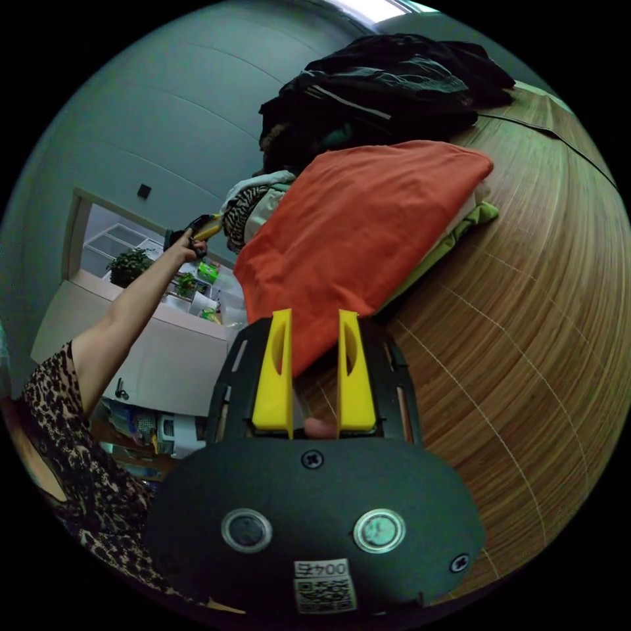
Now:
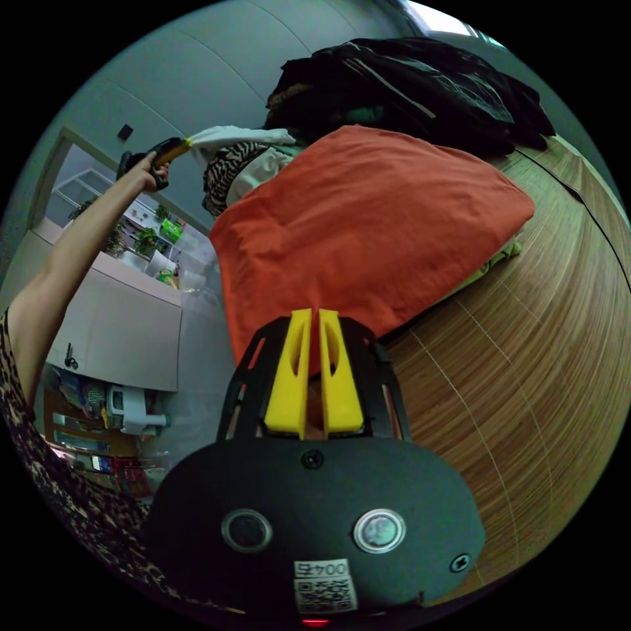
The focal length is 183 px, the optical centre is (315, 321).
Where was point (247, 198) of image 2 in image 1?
[255, 237]
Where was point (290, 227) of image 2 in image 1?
[287, 254]
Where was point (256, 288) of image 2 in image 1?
[267, 306]
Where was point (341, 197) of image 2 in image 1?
[317, 221]
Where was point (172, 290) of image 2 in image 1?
[216, 326]
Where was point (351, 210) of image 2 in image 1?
[324, 229]
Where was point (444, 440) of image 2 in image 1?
[438, 421]
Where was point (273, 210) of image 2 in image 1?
[274, 243]
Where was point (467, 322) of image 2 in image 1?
[448, 298]
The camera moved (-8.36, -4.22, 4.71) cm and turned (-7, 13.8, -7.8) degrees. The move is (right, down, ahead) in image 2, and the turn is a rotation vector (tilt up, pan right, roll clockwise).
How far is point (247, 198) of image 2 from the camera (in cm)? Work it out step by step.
In image 1: (255, 237)
Lens distortion: too large to triangulate
Depth by eye ≈ 34.5 cm
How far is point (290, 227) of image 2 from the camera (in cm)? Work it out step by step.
In image 1: (287, 254)
Lens distortion: too large to triangulate
Depth by eye ≈ 29.6 cm
